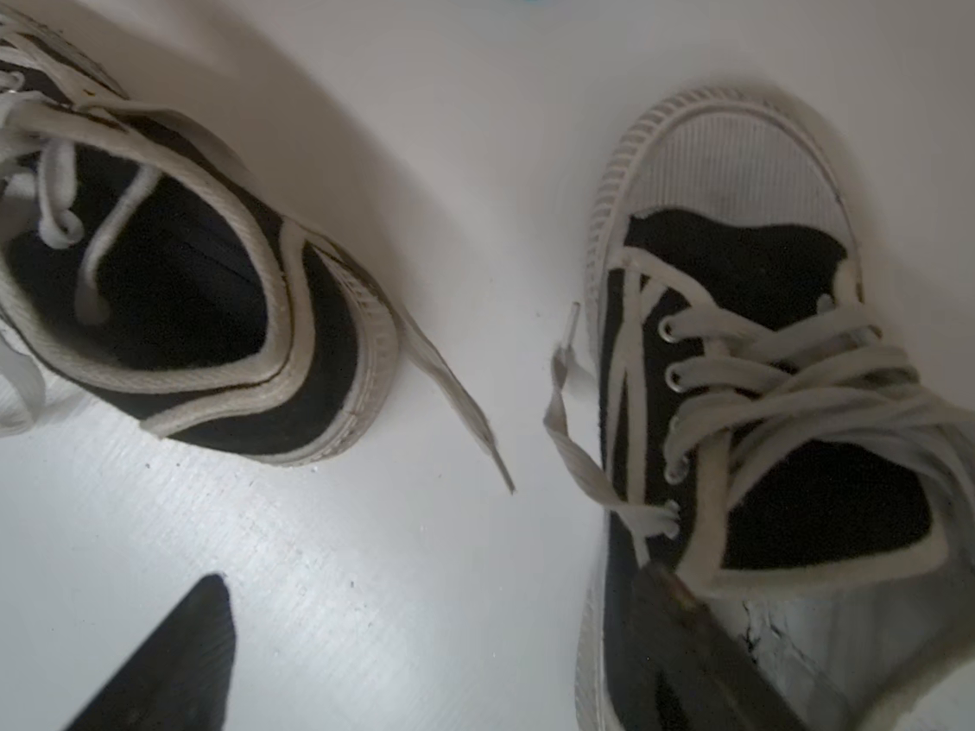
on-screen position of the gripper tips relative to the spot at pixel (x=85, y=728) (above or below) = above
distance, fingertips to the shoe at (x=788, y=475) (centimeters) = 12.4
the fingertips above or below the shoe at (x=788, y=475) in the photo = below
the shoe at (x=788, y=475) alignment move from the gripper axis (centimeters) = 10.3 to the right, 3.1 down
